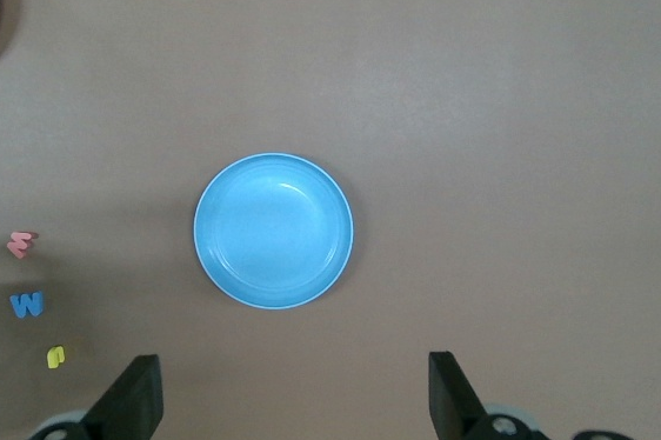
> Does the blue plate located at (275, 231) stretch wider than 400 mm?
No
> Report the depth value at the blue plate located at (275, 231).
584 mm
